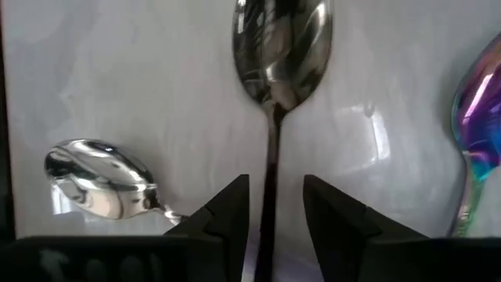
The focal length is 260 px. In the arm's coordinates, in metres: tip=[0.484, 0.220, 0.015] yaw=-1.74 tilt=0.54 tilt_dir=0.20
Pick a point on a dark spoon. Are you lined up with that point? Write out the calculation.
Dark spoon: at (279, 47)
Spot straight below the gripper: (280, 185)
Gap right in the image ≈ 0.003 m
Gap up in the image ≈ 0.055 m
Image right, in the arm's axes = (cos(yaw), sin(yaw)) = (cos(-1.74), sin(-1.74)) = (-0.168, -0.986)
Image up, in the arm's axes = (-sin(yaw), cos(yaw)) = (0.986, -0.168)
Move = gap right × image right + gap up × image up = 0.003 × (-0.168, -0.986) + 0.055 × (0.986, -0.168) = (0.054, -0.012) m
Target = tip + move = (0.484, 0.220) + (0.054, -0.012) = (0.538, 0.208) m
Length of the move = √(0.054² + (-0.012)²) = 0.055 m
Lined up (within 0.02 m)? 0.055 ≥ 0.02, so no
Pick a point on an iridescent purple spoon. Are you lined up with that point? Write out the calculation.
Iridescent purple spoon: at (477, 117)
Spot straight below the gripper: (280, 185)
Gap right in the image ≈ 0.075 m
Gap up in the image ≈ 0.025 m
Image right, in the arm's axes = (cos(yaw), sin(yaw)) = (cos(-1.74), sin(-1.74)) = (-0.168, -0.986)
Image up, in the arm's axes = (-sin(yaw), cos(yaw)) = (0.986, -0.168)
Move = gap right × image right + gap up × image up = 0.075 × (-0.168, -0.986) + 0.025 × (0.986, -0.168) = (0.012, -0.078) m
Target = tip + move = (0.484, 0.220) + (0.012, -0.078) = (0.496, 0.142) m
Length of the move = √(0.012² + (-0.078)²) = 0.079 m
Lined up (within 0.02 m)? 0.079 ≥ 0.02, so no
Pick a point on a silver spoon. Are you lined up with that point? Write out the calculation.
Silver spoon: at (99, 186)
Spot straight below the gripper: (280, 185)
Gap right in the image ≈ -0.077 m
Gap up in the image ≈ -0.001 m
Image right, in the arm's axes = (cos(yaw), sin(yaw)) = (cos(-1.74), sin(-1.74)) = (-0.168, -0.986)
Image up, in the arm's axes = (-sin(yaw), cos(yaw)) = (0.986, -0.168)
Move = gap right × image right + gap up × image up = -0.077 × (-0.168, -0.986) + (-0.001) × (0.986, -0.168) = (0.012, 0.076) m
Target = tip + move = (0.484, 0.220) + (0.012, 0.076) = (0.496, 0.296) m
Length of the move = √(0.012² + 0.076²) = 0.077 m
Lined up (within 0.02 m)? 0.077 ≥ 0.02, so no
